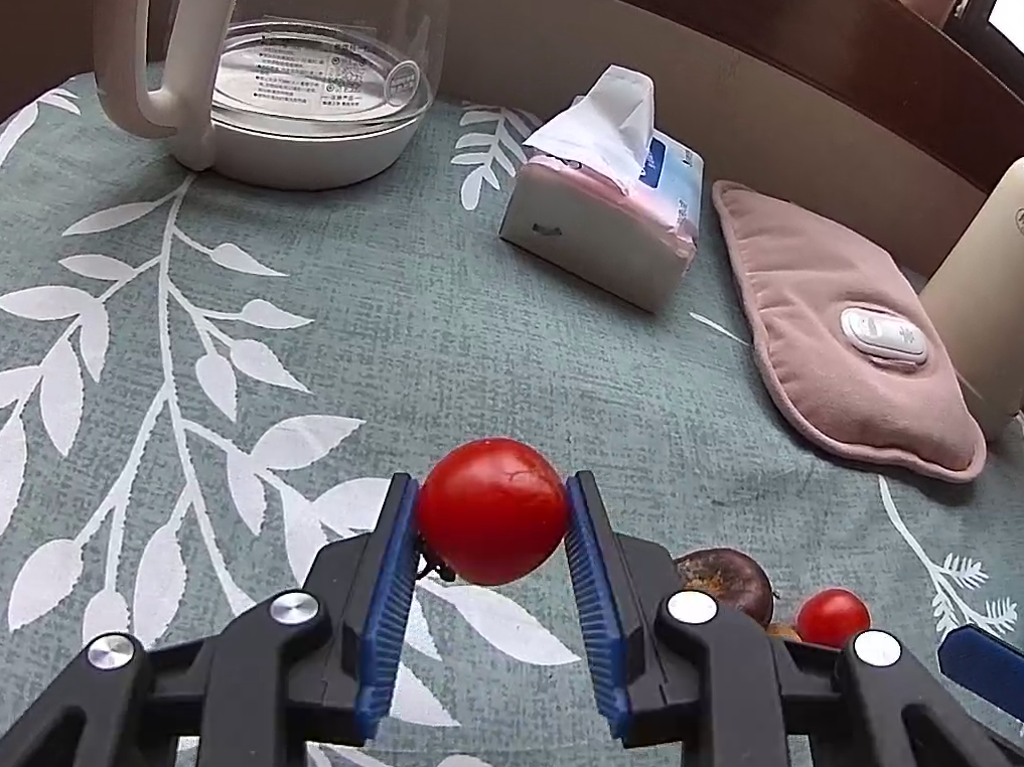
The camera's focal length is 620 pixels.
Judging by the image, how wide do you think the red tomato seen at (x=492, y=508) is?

~0.028 m.

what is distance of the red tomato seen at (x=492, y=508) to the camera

~0.108 m.

